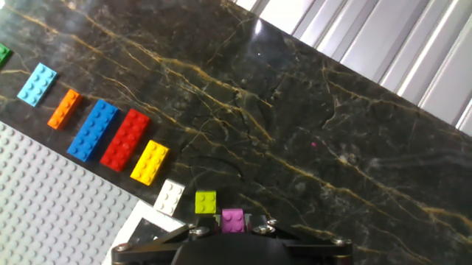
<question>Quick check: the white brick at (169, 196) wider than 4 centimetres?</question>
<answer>No.</answer>
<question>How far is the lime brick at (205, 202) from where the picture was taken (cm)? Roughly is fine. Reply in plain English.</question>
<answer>The lime brick at (205, 202) sits about 26 centimetres away.</answer>
